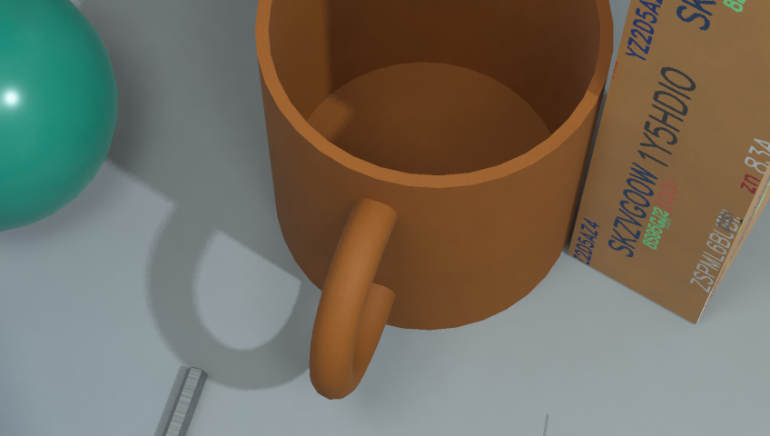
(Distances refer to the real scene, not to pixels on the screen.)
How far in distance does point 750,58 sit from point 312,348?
0.12 meters

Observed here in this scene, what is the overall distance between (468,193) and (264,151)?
0.11 m

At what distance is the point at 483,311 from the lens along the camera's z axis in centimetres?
44.3

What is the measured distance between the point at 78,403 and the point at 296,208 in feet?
0.25

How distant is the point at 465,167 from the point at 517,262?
48 mm

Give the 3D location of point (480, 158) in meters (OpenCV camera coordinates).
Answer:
(0.026, -0.016, 0.465)

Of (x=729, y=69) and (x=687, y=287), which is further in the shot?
(x=687, y=287)

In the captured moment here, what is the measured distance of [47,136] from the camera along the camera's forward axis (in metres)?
0.41

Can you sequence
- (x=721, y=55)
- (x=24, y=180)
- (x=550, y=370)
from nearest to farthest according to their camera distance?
(x=721, y=55) < (x=24, y=180) < (x=550, y=370)

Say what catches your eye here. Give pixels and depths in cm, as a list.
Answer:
- mug (430, 122): 46.9 cm

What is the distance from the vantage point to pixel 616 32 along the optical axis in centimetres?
48.6

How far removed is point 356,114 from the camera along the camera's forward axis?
47.0 centimetres

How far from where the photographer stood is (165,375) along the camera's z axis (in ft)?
1.45

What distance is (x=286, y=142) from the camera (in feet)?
1.28

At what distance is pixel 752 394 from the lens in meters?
0.44

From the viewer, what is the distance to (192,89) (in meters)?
0.48

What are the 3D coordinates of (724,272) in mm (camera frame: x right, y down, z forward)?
(86, 14, 440)

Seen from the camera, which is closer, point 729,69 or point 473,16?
point 729,69
